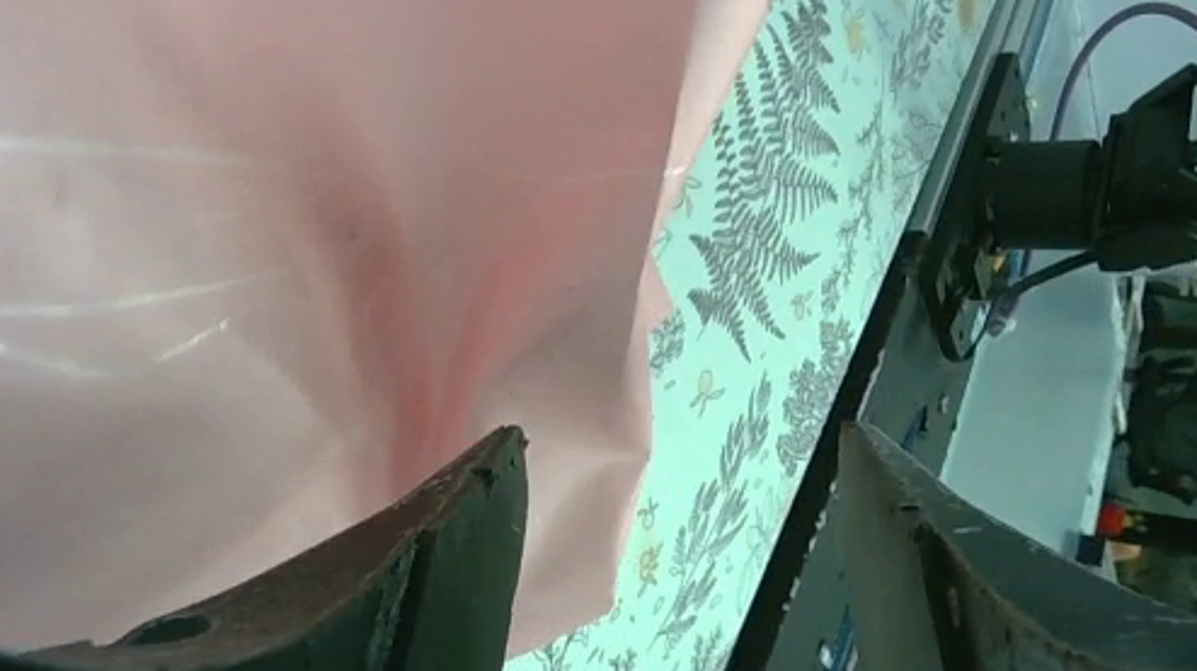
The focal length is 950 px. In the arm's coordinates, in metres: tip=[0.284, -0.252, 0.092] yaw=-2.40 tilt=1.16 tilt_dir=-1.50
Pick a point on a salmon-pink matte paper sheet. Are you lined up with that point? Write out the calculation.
Salmon-pink matte paper sheet: at (323, 59)
Going straight down, the gripper lands at: (327, 405)
Offset right in the image ≈ -0.003 m
Offset up in the image ≈ 0.072 m
Image right, in the arm's axes = (cos(yaw), sin(yaw)) = (cos(-2.40), sin(-2.40)) = (-0.737, -0.675)
Image up, in the arm's axes = (-sin(yaw), cos(yaw)) = (0.675, -0.737)
Move = offset right × image right + offset up × image up = -0.003 × (-0.737, -0.675) + 0.072 × (0.675, -0.737) = (0.051, -0.051) m
Goal = tip + move = (0.284, -0.252) + (0.051, -0.051) = (0.335, -0.303) m
Distance to move = √(0.051² + (-0.051)²) = 0.072 m
Lined up (within 0.02 m)? 0.072 ≥ 0.02, so no
